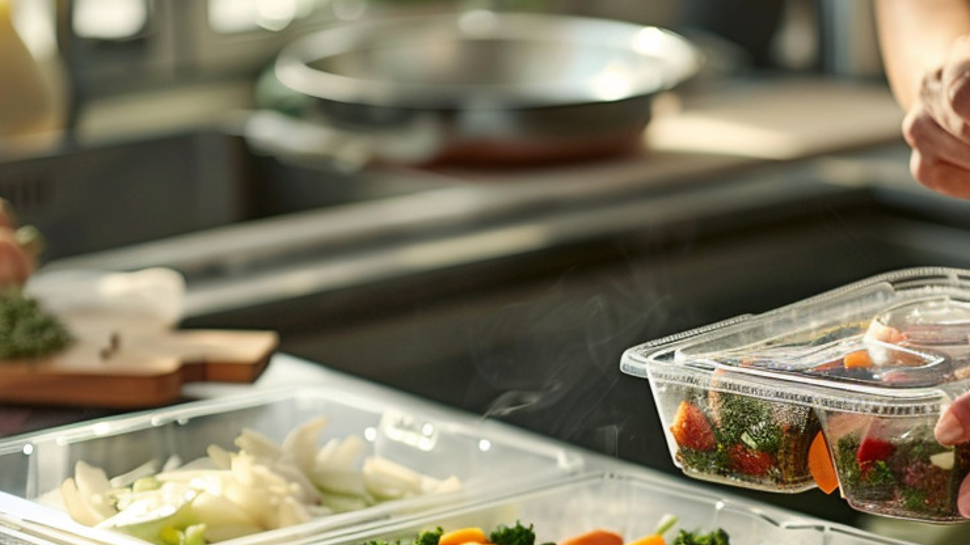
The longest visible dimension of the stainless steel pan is 1.1 ft.
